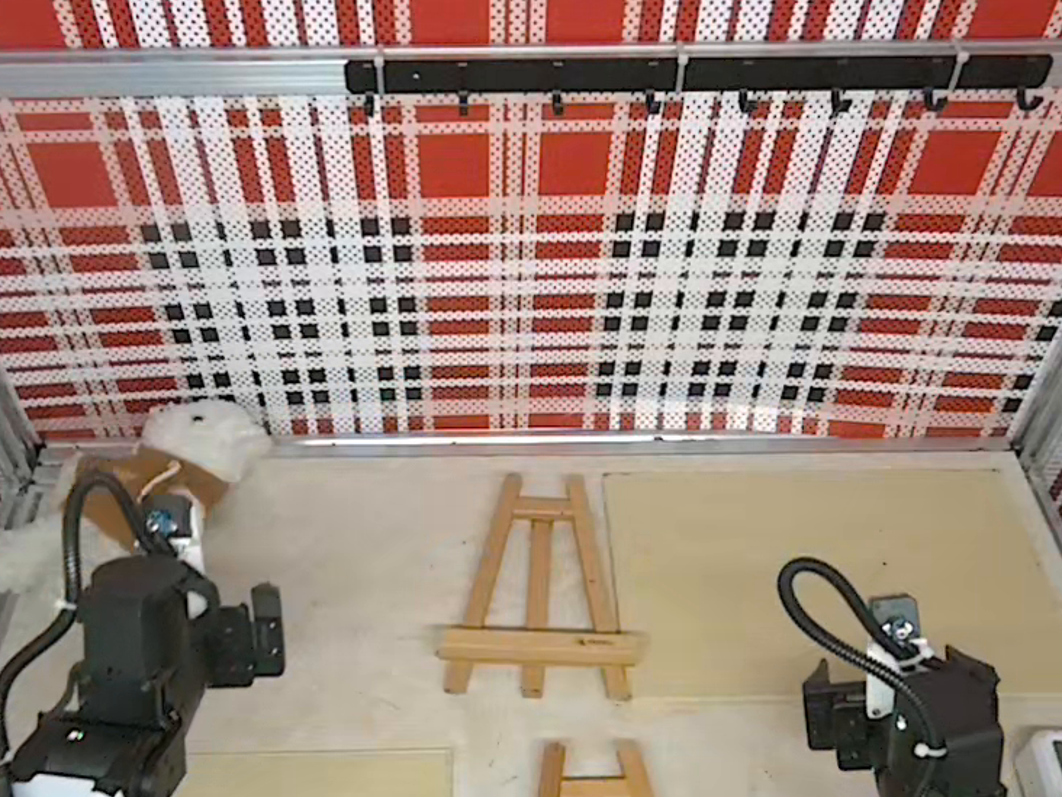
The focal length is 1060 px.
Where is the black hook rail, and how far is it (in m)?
(746, 74), 0.901 m
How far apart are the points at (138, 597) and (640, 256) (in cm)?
68.8
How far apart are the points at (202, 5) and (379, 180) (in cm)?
21.6
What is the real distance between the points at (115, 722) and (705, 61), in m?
0.712
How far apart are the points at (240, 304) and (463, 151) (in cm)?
30.2
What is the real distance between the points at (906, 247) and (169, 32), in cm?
73.9
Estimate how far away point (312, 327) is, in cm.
117.1
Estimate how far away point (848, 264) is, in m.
1.115
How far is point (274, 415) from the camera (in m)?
1.263
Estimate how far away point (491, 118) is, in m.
0.972
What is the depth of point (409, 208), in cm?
105.1
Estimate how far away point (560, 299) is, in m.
1.144
